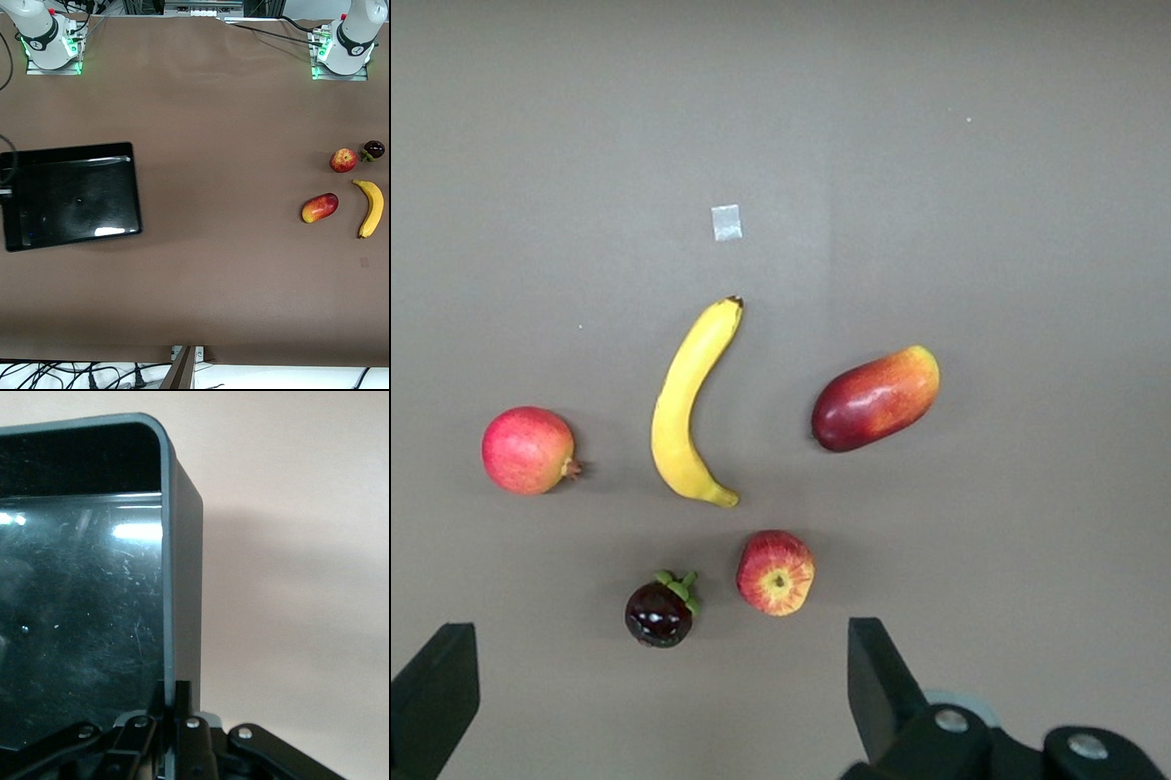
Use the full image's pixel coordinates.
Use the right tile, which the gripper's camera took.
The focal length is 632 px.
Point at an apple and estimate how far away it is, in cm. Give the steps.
Pixel: (778, 573)
Endpoints: (763, 612), (788, 534)
Size in pixels = sqrt((788 - 763)^2 + (612 - 534)^2) = 82 px
True size: about 6.9 cm
Distance = focal length * true size / size in pixels = 632 * 6.9 / 82 = 53.2 cm
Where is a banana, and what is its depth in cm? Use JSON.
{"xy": [688, 405], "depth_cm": 55.8}
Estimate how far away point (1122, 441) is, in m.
0.572
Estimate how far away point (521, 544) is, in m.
0.605
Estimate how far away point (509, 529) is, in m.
0.604
